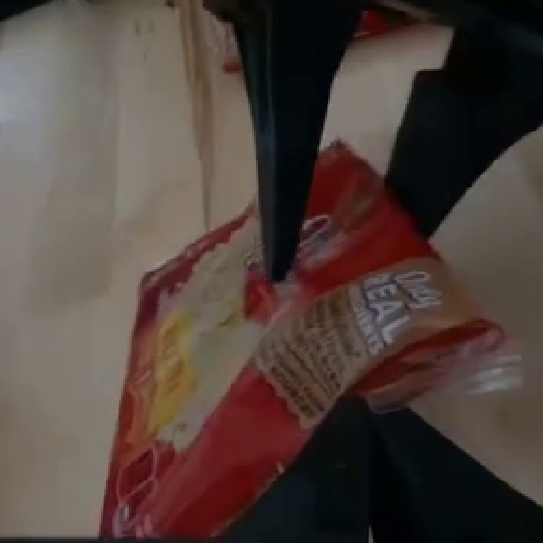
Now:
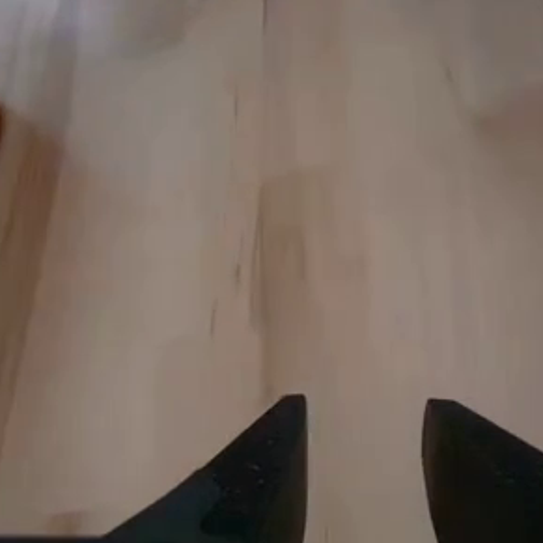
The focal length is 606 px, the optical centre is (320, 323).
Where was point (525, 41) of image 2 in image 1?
out of view
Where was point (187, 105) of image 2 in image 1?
[121, 376]
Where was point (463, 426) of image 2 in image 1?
on the gripper
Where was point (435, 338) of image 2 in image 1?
out of view
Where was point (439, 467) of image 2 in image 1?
on the gripper
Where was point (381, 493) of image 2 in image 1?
out of view
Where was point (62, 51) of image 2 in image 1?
out of view
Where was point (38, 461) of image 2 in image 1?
out of view
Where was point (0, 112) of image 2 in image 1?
out of view
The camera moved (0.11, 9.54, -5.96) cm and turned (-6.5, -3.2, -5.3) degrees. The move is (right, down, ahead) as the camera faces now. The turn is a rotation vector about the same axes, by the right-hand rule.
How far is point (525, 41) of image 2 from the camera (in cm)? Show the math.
Same point in image 1: out of view, so can't triangulate
Depth by eye ≈ 25.9 cm
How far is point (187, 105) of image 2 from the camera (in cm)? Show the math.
Same point in image 1: (121, 376)
Lens distortion: small
Without the rotation = (121, 376) rotated by (6.5, 3.2, 5.3) degrees = (157, 290)
Disparity in y = 290 - 105 = 185 px
Pixels from centre = 290 - 323 = -33 px
Depth = (focal length · move down - pixels from centre · move ahead) / disparity = (606 · 9.54 - (-33) · (-5.96)) / 185 = (5781.24 - 196.68) / 185 = 5584.56 / 185 = 30.2 cm
